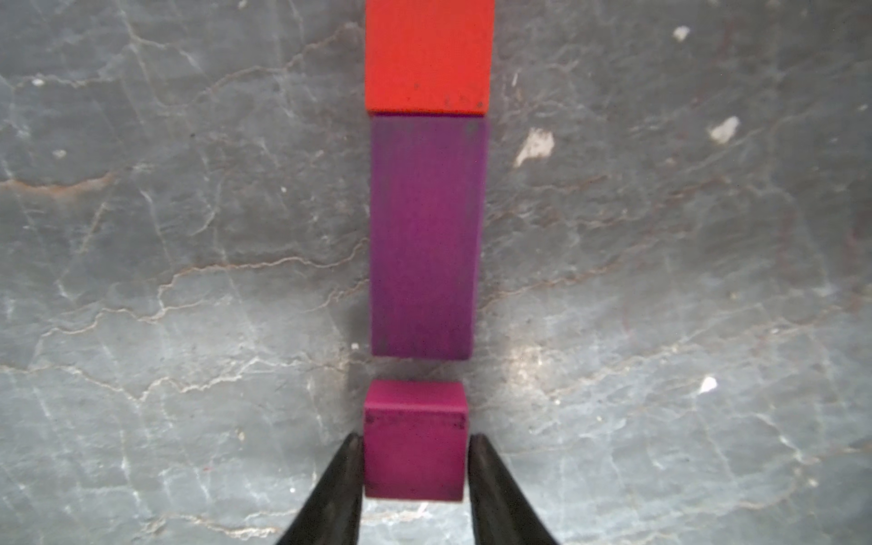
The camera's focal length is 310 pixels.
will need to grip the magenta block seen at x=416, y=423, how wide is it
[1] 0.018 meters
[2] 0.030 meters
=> 2
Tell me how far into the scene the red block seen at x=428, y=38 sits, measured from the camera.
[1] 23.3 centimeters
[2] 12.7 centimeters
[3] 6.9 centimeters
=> 3
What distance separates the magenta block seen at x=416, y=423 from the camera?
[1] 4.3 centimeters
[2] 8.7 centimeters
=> 2
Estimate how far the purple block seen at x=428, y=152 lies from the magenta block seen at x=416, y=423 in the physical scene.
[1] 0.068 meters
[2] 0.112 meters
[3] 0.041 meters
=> 1
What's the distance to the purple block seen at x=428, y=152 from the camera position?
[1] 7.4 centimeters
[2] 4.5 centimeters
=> 1
